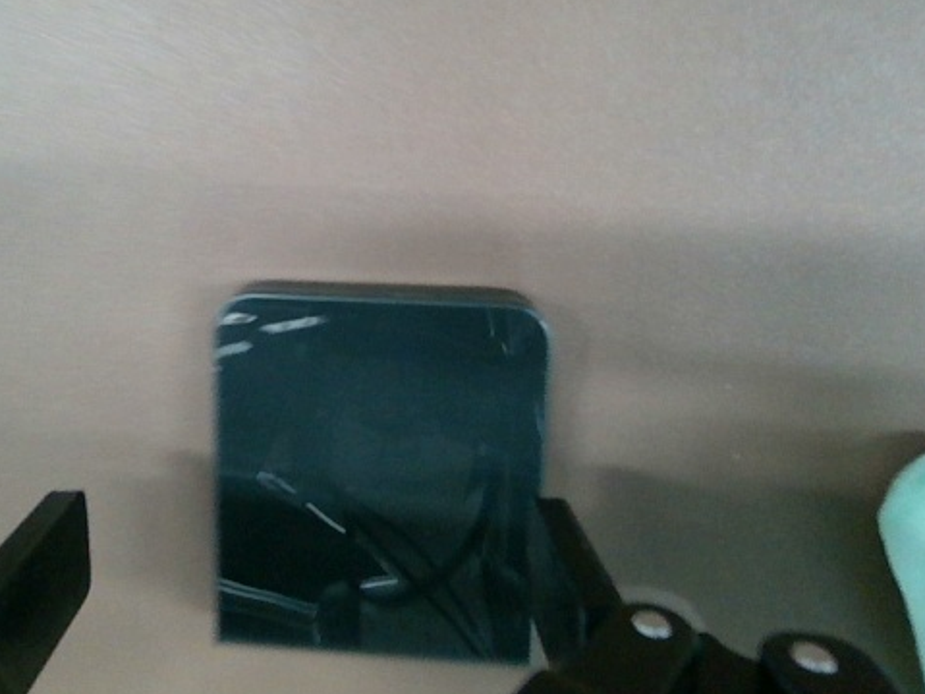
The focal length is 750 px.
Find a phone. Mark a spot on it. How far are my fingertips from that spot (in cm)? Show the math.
Where the fingertips would meet: pixel (314, 515), depth ≈ 16.4 cm
Phone: pixel (383, 404), depth ≈ 16.8 cm
Ahead = object depth − fingertip depth = 16.8 − 16.4 = 0.4 cm
Right of the fingertips ≈ 1.5 cm
Down from the fingertips ≈ -2.3 cm
Straight-line distance = √(ahead² + right² + down²) = √(0.4² + 1.5² + (-2.3)²) = 2.8 cm
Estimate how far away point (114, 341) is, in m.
0.183
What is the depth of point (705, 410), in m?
0.174
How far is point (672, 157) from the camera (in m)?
0.168
